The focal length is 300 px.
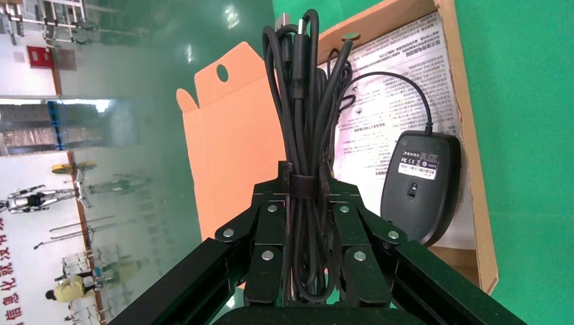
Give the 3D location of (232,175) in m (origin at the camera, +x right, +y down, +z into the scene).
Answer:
(-0.079, 0.014, 0.424)

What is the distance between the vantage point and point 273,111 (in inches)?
13.92

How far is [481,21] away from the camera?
0.739 ft

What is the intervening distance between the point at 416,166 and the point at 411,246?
177 millimetres

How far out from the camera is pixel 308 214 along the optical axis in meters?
0.153

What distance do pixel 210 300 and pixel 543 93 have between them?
253 millimetres

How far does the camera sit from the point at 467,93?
236 millimetres

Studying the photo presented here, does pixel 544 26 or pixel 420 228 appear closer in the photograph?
pixel 544 26

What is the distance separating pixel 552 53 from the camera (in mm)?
200

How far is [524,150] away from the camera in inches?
8.65

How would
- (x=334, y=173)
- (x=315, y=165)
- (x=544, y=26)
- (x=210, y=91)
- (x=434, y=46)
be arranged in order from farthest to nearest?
(x=210, y=91) > (x=334, y=173) > (x=434, y=46) > (x=544, y=26) > (x=315, y=165)

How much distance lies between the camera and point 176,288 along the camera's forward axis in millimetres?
82

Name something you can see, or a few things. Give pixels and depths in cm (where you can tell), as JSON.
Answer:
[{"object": "data cable", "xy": [304, 121]}, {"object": "mouse", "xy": [420, 183], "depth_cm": 26.0}]

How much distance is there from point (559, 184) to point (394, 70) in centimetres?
15.8

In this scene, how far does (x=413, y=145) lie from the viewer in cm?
26.4

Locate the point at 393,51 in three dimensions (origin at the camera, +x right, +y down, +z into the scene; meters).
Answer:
(0.101, -0.110, 0.280)

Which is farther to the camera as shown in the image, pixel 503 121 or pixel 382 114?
pixel 382 114

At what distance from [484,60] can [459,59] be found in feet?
0.063
